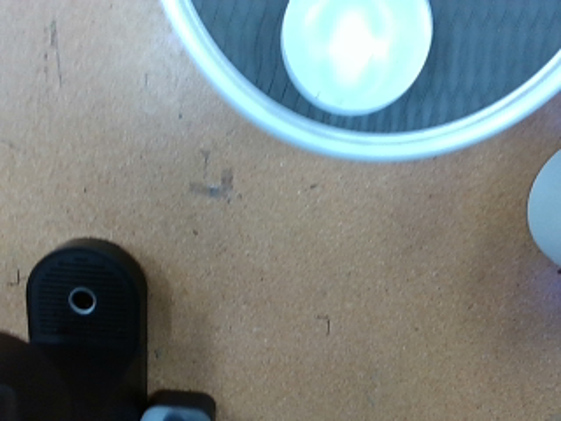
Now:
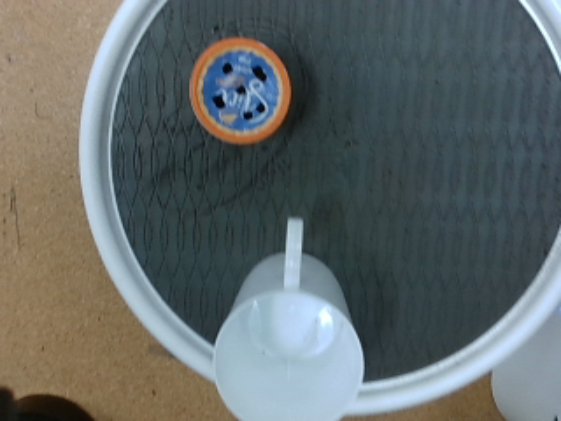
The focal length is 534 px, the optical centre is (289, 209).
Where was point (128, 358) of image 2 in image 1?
[170, 198]
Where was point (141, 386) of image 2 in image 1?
[182, 227]
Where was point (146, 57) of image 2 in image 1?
out of view
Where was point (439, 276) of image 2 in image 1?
[493, 16]
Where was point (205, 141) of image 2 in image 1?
out of view
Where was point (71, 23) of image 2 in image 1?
out of view
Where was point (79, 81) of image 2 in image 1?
out of view
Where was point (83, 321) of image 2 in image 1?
[125, 160]
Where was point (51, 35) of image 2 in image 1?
out of view
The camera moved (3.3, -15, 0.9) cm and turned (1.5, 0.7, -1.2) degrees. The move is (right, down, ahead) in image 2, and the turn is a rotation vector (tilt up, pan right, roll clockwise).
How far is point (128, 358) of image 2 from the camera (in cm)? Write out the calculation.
Match in image 1: (170, 198)
Lens distortion: small
Corrected for the turn = (170, 198) rotated by (-1.5, -0.7, 1.2) degrees = (163, 209)
Shift in y = 209 - 358 = -149 px
Pixels from centre = 209 - 209 = 0 px
Depth = (focal length * move down - pixels from centre * move ahead) / shift = (534 * (-15) - 0 * 0.9) / (-149) = (-8010 - 0) / (-149) = -8010 / (-149) = 53.8 cm
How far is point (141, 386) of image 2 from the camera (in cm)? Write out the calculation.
Match in image 1: (182, 227)
Lens distortion: small
Corrected for the turn = (182, 227) rotated by (-1.5, -0.7, 1.2) degrees = (175, 239)
Shift in y = 239 - 386 = -147 px
Pixels from centre = 239 - 209 = 30 px
Depth = (focal length * move down - pixels from centre * move ahead) / shift = (534 * (-15) - 30 * 0.9) / (-147) = (-8010 - 27) / (-147) = -8037 / (-147) = 54.7 cm
